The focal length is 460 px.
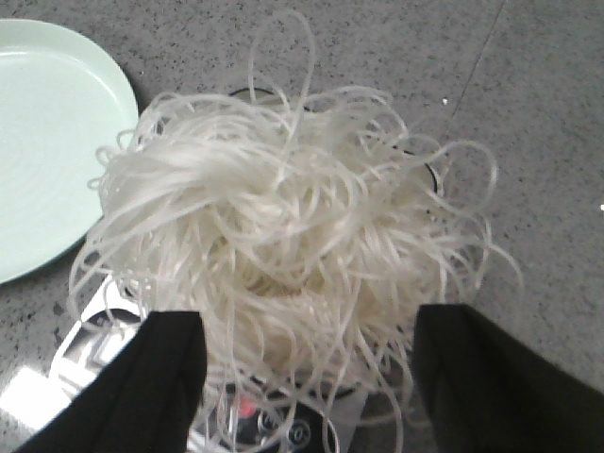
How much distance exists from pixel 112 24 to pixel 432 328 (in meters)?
0.337

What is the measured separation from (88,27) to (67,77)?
0.167 ft

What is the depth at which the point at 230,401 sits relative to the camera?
22.9 centimetres

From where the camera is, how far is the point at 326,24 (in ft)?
1.168

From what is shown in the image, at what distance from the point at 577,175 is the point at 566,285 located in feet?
0.265

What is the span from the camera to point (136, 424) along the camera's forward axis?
7.1cm

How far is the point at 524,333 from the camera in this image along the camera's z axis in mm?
273

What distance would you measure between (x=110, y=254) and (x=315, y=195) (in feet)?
0.265

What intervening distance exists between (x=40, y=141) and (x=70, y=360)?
143 millimetres

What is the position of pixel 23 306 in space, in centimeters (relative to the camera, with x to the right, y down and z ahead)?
(-15.3, 5.0, 26.1)

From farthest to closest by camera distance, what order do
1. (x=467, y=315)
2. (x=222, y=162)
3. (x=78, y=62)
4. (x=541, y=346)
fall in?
(x=78, y=62) → (x=541, y=346) → (x=222, y=162) → (x=467, y=315)

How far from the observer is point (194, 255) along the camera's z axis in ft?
0.569

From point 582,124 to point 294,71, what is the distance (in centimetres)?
20.9

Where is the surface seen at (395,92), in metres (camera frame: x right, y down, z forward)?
(0.070, -0.088, 0.335)

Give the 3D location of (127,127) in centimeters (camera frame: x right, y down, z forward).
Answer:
(-10.7, -5.5, 29.2)

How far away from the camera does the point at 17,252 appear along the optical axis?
26.4cm

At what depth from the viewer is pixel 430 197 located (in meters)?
0.213

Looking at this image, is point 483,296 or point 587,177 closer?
point 483,296

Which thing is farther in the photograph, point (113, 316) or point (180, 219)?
point (113, 316)

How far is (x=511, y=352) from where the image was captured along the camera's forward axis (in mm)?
84

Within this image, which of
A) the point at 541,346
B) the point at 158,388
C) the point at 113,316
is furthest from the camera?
the point at 541,346

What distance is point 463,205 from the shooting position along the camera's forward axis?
0.995 feet

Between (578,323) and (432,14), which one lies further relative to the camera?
(432,14)
